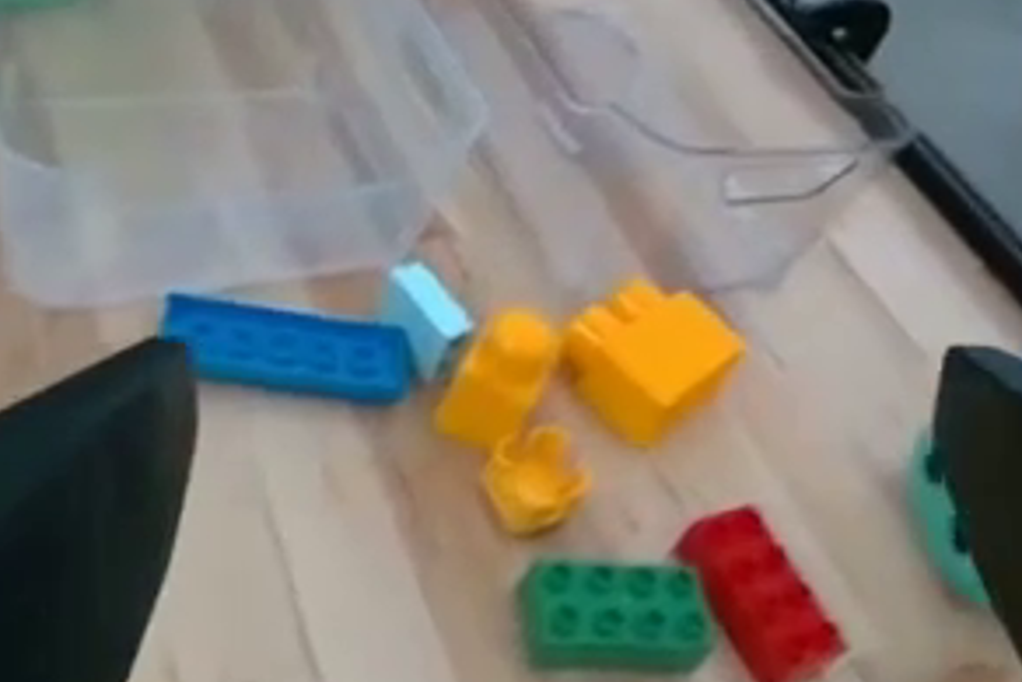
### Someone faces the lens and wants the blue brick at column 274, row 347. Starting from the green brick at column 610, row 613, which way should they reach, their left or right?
Right

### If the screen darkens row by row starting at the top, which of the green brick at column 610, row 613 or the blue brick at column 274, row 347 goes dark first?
The blue brick

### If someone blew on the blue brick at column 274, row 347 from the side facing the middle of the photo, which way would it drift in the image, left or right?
Left

